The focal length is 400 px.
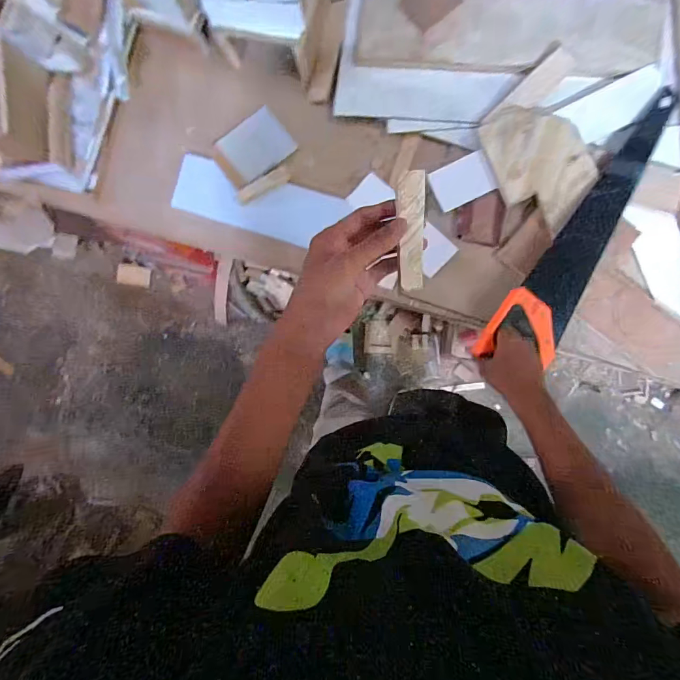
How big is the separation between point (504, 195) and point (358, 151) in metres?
0.262

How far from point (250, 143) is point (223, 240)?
0.599 metres

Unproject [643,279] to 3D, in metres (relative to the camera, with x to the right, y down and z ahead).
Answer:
(0.485, -0.097, 0.647)

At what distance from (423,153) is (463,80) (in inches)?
4.76

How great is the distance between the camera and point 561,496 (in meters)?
0.459

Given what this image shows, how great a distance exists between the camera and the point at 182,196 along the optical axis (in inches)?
28.41

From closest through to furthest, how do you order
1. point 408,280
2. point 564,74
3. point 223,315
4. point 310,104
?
1. point 408,280
2. point 564,74
3. point 310,104
4. point 223,315

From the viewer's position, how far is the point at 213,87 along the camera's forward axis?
73.4 cm

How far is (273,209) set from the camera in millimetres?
721

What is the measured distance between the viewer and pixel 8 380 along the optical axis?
1703mm

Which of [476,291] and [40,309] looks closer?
[476,291]

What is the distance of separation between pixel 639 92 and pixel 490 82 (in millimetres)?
219

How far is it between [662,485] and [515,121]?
141.3 centimetres

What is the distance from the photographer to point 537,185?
2.096ft

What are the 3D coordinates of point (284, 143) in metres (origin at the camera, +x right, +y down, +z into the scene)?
(-0.098, -0.348, 0.712)

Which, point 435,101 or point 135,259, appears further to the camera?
point 135,259

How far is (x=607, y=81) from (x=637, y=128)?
0.087 metres

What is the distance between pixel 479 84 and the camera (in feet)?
2.157

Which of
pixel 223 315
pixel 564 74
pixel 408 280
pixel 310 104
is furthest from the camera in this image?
pixel 223 315

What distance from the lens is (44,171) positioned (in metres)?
0.707

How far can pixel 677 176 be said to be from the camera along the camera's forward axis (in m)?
0.627

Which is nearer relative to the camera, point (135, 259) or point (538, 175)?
point (538, 175)

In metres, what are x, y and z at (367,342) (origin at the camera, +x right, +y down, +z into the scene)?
(0.103, 0.011, 1.496)
